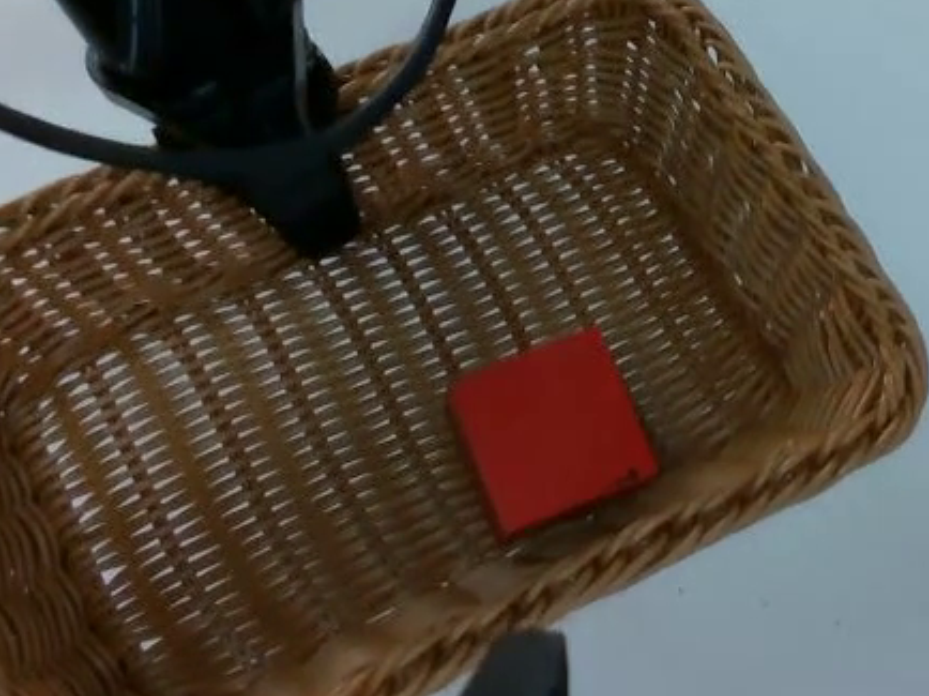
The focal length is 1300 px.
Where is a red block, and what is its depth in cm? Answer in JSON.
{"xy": [549, 422], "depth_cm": 50.6}
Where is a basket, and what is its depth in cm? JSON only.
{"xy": [221, 540], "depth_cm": 52.2}
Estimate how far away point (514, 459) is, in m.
0.503
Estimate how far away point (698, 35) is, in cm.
52.5
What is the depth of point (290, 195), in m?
0.433
